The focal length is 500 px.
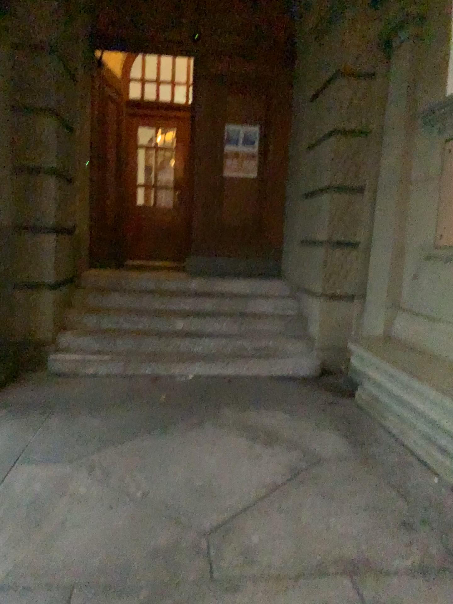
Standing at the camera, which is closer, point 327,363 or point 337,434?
point 337,434

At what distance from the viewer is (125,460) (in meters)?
2.68

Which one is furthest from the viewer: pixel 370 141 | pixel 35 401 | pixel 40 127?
pixel 370 141

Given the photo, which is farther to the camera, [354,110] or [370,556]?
[354,110]

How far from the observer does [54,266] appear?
450cm

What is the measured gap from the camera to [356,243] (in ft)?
15.5

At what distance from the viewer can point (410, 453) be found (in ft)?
9.39

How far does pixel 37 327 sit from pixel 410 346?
10.4 feet

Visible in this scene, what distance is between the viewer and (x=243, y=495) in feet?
7.73

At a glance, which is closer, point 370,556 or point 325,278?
point 370,556

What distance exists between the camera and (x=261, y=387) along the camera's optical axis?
4109 mm

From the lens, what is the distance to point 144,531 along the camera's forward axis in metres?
2.05

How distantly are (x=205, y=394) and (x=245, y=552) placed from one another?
6.32ft

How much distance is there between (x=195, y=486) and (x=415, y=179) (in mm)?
3002

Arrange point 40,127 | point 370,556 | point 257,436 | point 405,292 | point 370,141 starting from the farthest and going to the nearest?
1. point 370,141
2. point 40,127
3. point 405,292
4. point 257,436
5. point 370,556

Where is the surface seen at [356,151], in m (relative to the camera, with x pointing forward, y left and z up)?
(4.64, -1.21, 1.34)

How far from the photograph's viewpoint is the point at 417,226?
4004mm

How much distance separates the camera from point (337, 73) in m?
4.65

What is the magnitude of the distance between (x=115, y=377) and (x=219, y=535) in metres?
2.30

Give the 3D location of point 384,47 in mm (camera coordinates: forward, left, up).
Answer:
(4465, -1421, 2218)

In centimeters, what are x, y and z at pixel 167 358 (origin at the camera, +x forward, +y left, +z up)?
(454, 53, -57)

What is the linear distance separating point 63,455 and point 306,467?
1.31 metres

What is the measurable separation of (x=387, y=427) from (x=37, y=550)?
2.23 meters
